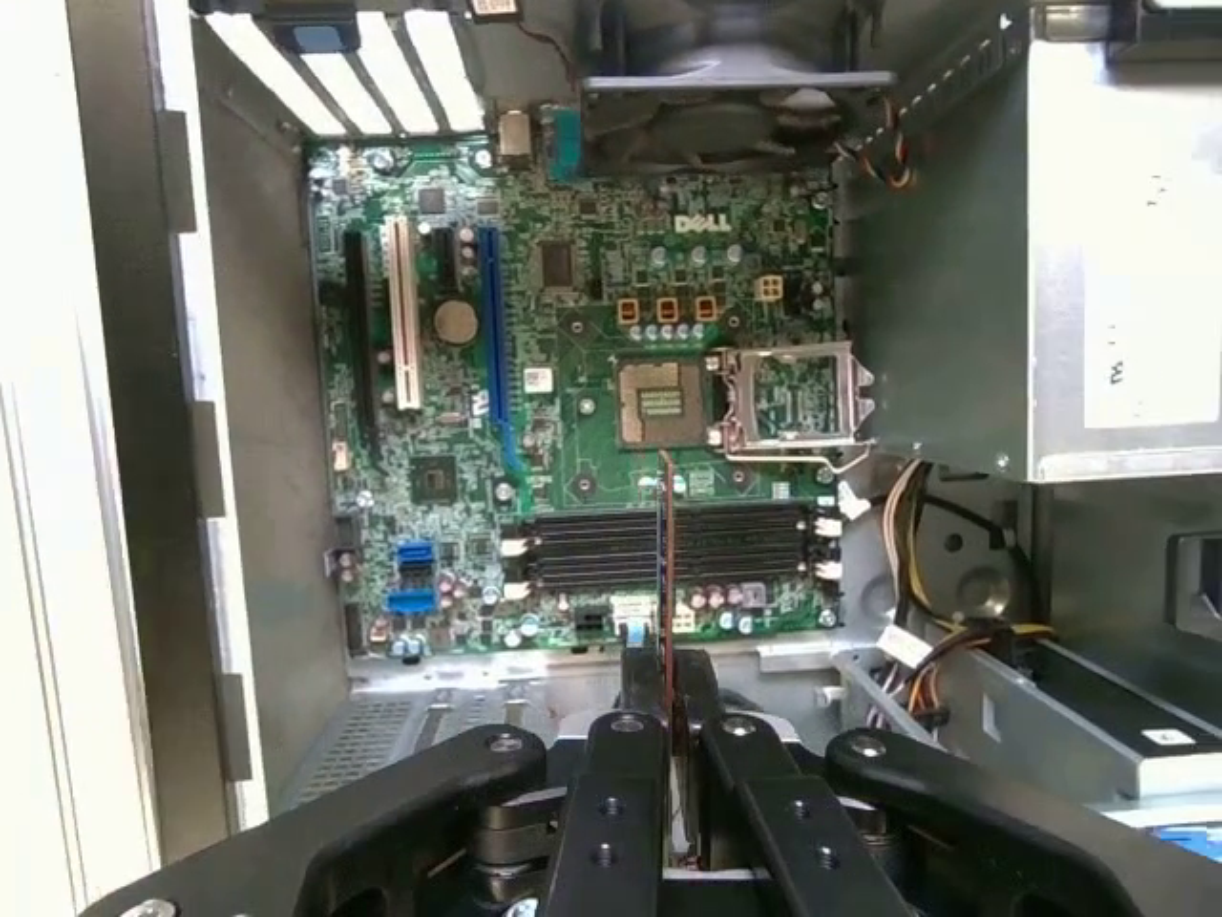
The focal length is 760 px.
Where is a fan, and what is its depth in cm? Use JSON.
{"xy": [711, 90], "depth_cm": 22.3}
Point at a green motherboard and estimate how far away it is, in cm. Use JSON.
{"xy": [527, 329], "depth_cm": 35.9}
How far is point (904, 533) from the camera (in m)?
0.377
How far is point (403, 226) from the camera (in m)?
0.336
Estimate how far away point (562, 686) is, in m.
0.391
